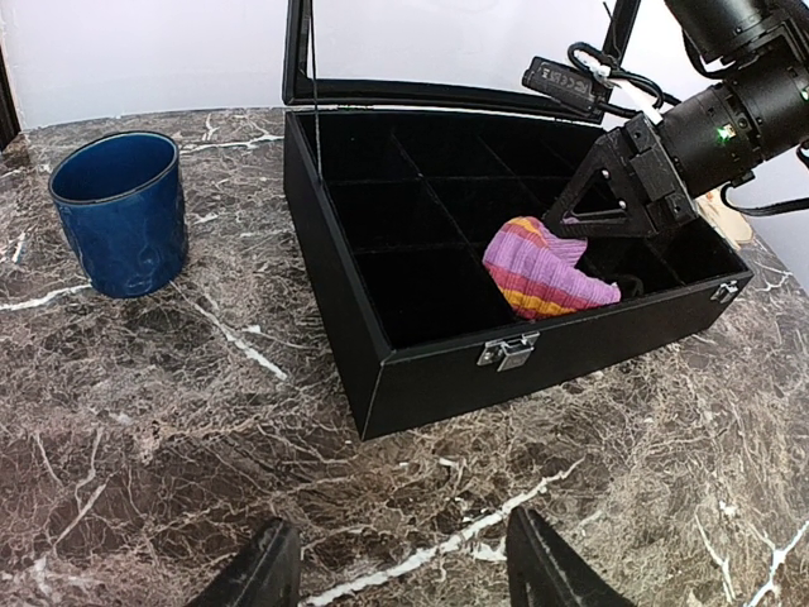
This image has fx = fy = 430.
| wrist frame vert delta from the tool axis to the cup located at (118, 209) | Up 5 cm |
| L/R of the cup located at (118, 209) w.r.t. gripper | Left |
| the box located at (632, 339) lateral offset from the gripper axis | Right 16 cm |
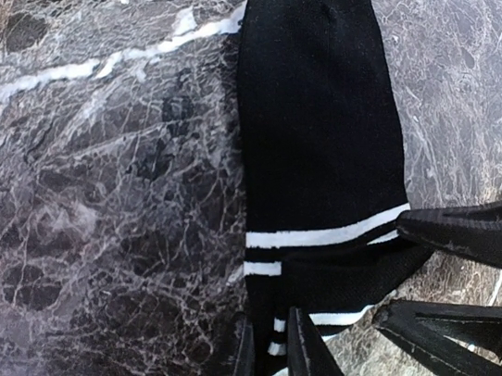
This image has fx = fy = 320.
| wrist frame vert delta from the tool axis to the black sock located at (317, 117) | Up 5 cm |
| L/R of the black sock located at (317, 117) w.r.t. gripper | Right |
